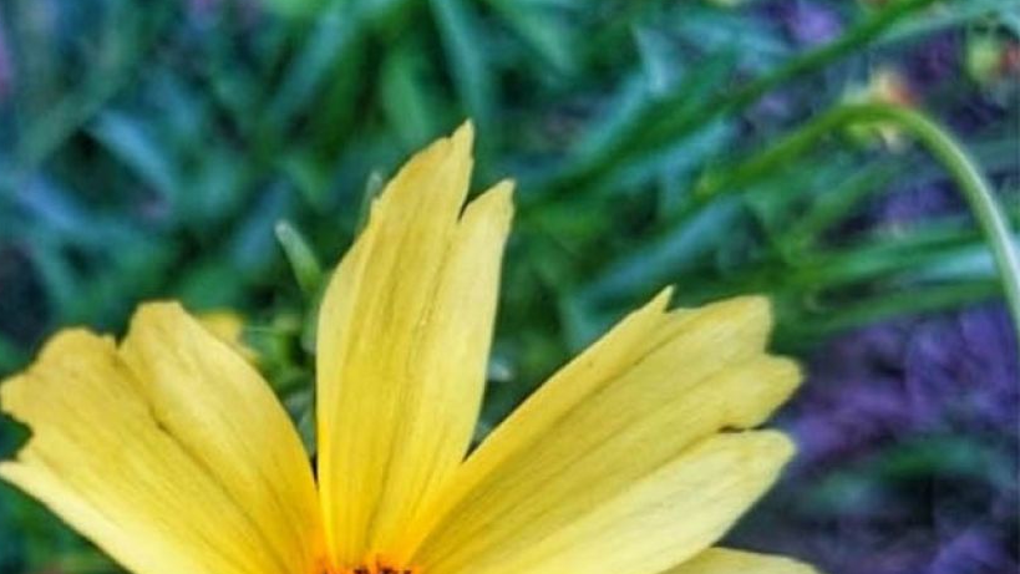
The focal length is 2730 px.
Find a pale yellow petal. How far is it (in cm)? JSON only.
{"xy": [407, 348], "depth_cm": 15.3}
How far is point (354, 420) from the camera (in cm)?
15.3
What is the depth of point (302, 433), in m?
0.154
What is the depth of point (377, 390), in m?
0.153
